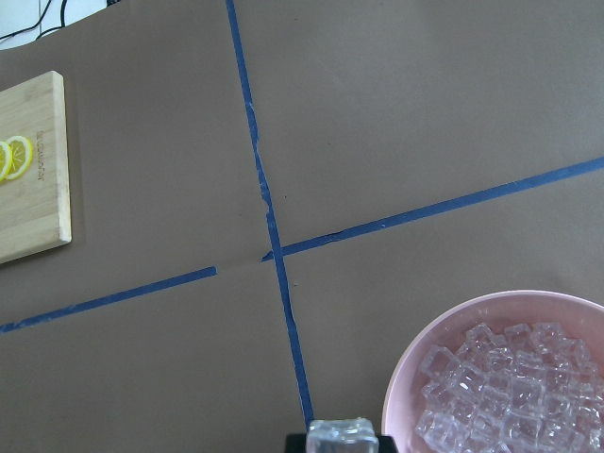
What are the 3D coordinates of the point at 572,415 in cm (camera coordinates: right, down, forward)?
(20.2, 14.3, 32.5)

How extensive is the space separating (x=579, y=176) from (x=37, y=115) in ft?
2.11

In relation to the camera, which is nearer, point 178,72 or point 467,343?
point 467,343

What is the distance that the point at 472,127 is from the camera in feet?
1.43

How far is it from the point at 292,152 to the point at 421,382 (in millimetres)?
268

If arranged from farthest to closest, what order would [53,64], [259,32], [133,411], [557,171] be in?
[53,64] > [259,32] > [133,411] > [557,171]

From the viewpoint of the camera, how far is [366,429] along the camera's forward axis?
0.14 metres

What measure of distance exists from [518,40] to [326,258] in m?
0.29

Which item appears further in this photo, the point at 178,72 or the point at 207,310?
the point at 178,72

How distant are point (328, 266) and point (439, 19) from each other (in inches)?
11.47

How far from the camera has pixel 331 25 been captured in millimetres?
505

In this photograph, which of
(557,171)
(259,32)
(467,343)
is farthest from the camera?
(259,32)

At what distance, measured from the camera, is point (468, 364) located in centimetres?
35.6

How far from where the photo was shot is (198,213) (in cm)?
50.0

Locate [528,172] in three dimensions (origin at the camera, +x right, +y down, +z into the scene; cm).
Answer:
(21.3, -5.0, 41.2)

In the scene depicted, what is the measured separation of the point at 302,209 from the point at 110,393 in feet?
0.96

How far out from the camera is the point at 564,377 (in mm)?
335

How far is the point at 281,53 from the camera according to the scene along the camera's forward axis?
0.52 meters

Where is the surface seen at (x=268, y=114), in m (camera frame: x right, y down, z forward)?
(-0.040, -0.127, 0.503)

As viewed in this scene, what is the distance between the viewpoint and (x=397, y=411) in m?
0.34

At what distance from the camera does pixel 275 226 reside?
0.47 m

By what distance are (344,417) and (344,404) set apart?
12mm
